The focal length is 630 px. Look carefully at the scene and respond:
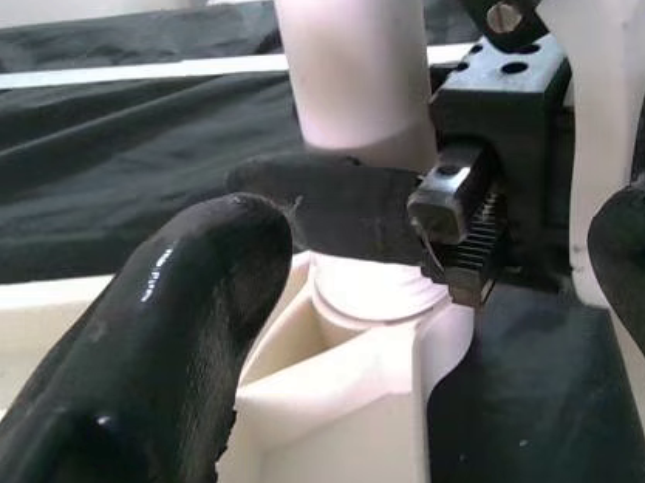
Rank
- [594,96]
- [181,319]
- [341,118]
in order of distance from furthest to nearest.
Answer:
[341,118]
[594,96]
[181,319]

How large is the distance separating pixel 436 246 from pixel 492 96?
3.8 centimetres

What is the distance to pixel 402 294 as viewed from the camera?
22.8 centimetres

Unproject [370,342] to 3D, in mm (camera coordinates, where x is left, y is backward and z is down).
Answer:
(-18, -235, 37)

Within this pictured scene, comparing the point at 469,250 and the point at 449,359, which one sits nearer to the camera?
the point at 469,250

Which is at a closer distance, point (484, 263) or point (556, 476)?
point (484, 263)

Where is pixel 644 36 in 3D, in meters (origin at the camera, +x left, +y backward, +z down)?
(-0.062, -0.112, -0.039)

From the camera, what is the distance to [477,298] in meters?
0.150

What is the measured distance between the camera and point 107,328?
0.219ft

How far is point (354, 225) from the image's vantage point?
16.4 centimetres

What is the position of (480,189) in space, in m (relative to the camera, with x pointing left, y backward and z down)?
(-0.035, -0.136, -0.011)

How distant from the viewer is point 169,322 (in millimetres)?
69

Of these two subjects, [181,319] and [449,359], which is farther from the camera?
[449,359]

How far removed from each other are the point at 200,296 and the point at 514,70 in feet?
0.314

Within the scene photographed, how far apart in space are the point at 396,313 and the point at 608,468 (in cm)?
9.5

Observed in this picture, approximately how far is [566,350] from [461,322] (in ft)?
0.168

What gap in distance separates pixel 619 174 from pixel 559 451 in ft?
0.484

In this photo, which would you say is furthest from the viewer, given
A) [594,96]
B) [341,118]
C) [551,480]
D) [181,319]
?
[551,480]

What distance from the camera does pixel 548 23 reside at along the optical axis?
0.112m

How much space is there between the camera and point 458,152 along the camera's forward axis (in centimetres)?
13.9

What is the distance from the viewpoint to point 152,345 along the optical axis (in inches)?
2.60

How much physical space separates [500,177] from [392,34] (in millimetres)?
46

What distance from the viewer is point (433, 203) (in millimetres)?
129
